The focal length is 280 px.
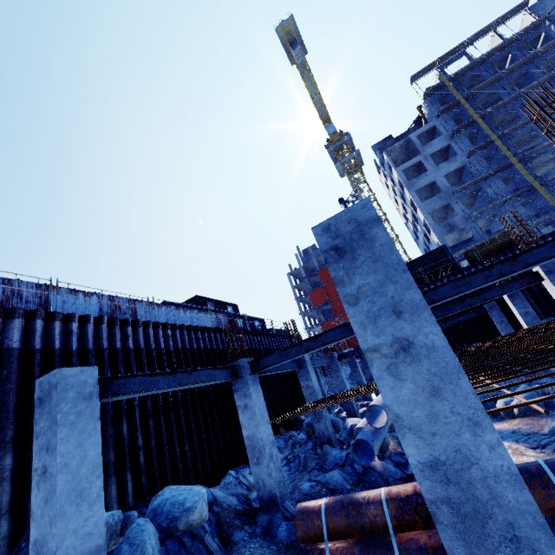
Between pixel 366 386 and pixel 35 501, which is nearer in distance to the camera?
pixel 35 501

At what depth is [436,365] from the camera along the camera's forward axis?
203 centimetres

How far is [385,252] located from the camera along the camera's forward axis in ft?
7.80

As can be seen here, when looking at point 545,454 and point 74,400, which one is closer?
point 74,400

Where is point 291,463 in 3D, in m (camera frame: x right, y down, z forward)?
(0.61, 7.87, 11.74)

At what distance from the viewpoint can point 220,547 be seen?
239 inches

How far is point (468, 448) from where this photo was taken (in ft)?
6.07

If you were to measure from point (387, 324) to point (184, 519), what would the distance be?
21.2 ft

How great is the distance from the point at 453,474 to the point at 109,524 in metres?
6.52

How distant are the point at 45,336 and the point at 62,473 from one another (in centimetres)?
645

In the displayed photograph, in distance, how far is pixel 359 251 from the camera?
97.8 inches

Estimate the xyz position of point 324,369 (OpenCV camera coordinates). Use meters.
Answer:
(6.85, 13.39, 40.22)

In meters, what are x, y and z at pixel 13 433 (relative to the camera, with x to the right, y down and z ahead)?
(-6.59, 3.88, 6.93)

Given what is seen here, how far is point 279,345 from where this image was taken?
72.0ft

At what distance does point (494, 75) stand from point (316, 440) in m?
49.8

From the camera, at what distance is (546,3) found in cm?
3741

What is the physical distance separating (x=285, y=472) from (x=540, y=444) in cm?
859

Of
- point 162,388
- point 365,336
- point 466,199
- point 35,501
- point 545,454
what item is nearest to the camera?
point 365,336

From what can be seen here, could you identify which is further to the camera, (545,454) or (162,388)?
(545,454)

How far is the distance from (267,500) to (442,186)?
4282 centimetres

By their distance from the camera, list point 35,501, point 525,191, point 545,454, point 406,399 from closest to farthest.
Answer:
point 406,399, point 35,501, point 545,454, point 525,191

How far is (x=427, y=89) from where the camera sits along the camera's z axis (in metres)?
40.5

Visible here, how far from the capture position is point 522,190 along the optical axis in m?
32.6
